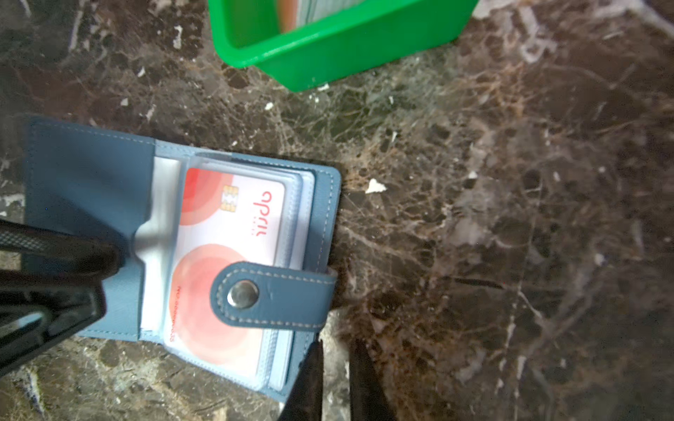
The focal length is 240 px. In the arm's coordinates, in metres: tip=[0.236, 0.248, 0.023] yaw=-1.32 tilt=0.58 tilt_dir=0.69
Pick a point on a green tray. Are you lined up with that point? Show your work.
Green tray: pixel (328, 61)
Where the gripper would land: (343, 337)
Gap right in the picture ≈ -0.001 m
Gap up in the picture ≈ 0.106 m
Picture right, in the arm's axes = (cos(yaw), sin(yaw)) = (cos(-1.32), sin(-1.32)) = (0.248, -0.969)
Picture up, in the arm's axes = (-sin(yaw), cos(yaw)) = (0.969, 0.248)
Move = gap right × picture right + gap up × picture up = -0.001 × (0.248, -0.969) + 0.106 × (0.969, 0.248) = (0.102, 0.027) m
New position = tip + move = (0.236, 0.248) + (0.102, 0.027) = (0.338, 0.275) m
Length of the move = √(0.102² + 0.027²) = 0.106 m
Lined up (within 0.02 m)? 0.106 ≥ 0.02, so no
